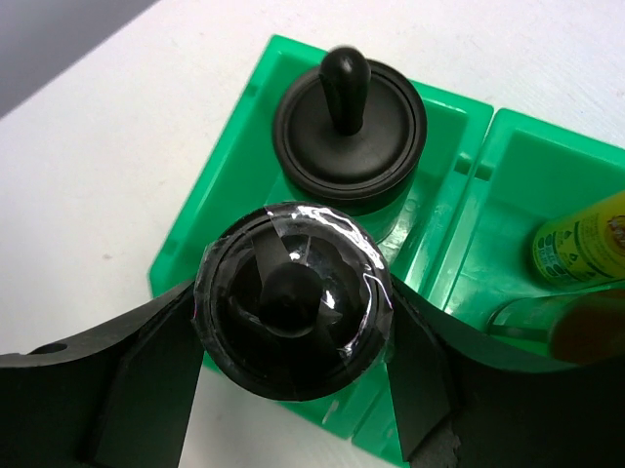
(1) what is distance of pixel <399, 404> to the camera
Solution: Roughly 114 mm
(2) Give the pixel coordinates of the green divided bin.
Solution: <244, 146>
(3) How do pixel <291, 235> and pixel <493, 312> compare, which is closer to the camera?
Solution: Pixel <291, 235>
